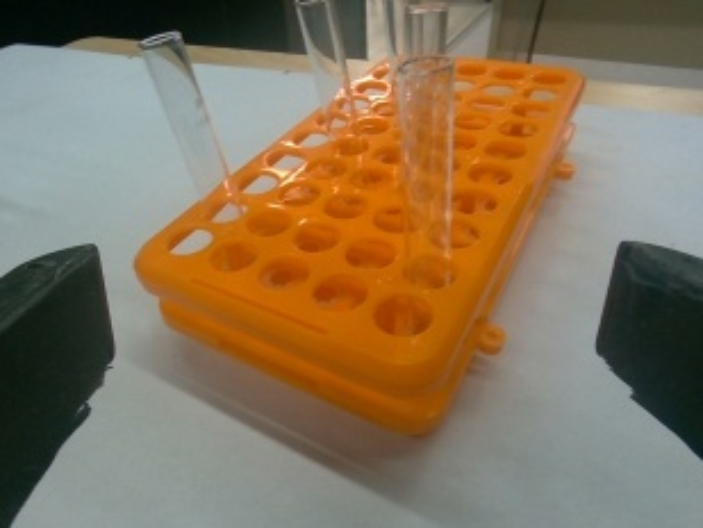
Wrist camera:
<question>closer to camera: the spot at pixel (285,219) or the spot at pixel (292,89)?</question>
<answer>The spot at pixel (285,219) is closer.</answer>
<question>From the camera, how far is the orange plastic tube rack seen at (383,231)? A rough figure will do.</question>
<answer>7 in from the camera.</answer>
<question>Which is closer to the camera if you compare the spot at pixel (651,292) and the spot at pixel (212,69)?</question>
<answer>That's the spot at pixel (651,292).</answer>
<question>Identify the one closer to the camera: the spot at pixel (346,219) or the spot at pixel (540,21).</question>
<answer>The spot at pixel (346,219) sits closer.</answer>
<question>If you measured straight from the spot at pixel (540,21) to the orange plastic tube rack seen at (383,231) with a ruler, what would you get? A rough figure will do.</question>
<answer>The distance is about 58 in.</answer>
<question>Estimate the real-world distance between the spot at pixel (292,89) and the spot at pixel (212,69). A rough figure will do.</question>
<answer>4 in</answer>
<question>How far do you reckon the spot at pixel (656,153) is from the spot at pixel (346,219)? A rough figure will do.</question>
<answer>The distance is about 9 in.</answer>
